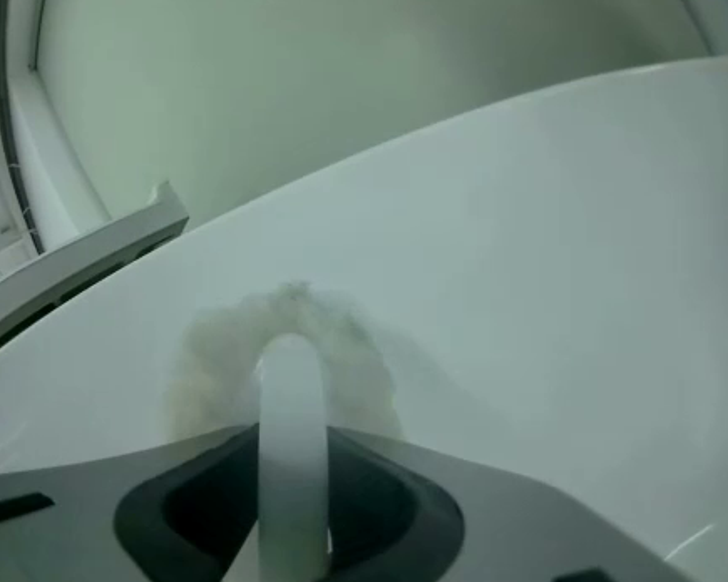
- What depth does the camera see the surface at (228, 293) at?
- Around 12.9 centimeters.
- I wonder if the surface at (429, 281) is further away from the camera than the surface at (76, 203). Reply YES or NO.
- NO.
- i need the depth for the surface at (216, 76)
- Around 35.6 centimeters.
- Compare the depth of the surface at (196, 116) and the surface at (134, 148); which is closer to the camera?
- The surface at (196, 116).
